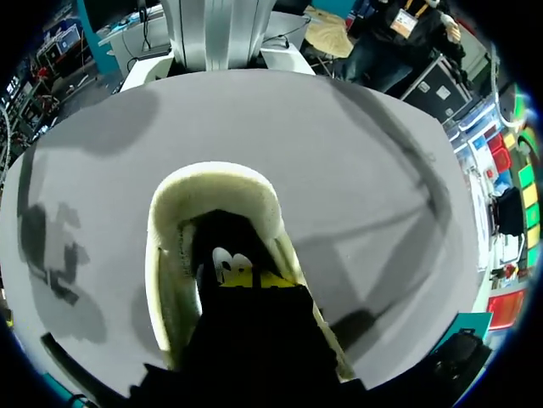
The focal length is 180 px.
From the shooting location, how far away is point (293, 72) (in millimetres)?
255

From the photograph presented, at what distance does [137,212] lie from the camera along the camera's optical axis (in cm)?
15.3

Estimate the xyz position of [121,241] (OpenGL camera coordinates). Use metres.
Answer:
(-0.150, -0.040, -0.140)

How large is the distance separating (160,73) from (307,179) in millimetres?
736

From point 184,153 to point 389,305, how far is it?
0.32 m

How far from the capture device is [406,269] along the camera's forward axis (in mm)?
187

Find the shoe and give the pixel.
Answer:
(217, 182)

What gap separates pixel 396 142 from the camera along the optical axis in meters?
0.26

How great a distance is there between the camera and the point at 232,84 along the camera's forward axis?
0.729 feet

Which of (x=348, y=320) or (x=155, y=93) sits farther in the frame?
(x=155, y=93)

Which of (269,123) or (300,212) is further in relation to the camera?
(269,123)

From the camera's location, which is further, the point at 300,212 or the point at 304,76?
the point at 304,76

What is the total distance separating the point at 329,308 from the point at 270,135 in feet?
0.68

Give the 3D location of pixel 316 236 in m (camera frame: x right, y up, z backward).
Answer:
(0.053, -0.034, -0.178)

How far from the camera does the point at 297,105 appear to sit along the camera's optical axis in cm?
22.8

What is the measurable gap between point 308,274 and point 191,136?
19.8 centimetres

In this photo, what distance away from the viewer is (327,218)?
18.6 centimetres

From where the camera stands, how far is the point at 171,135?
18.3cm
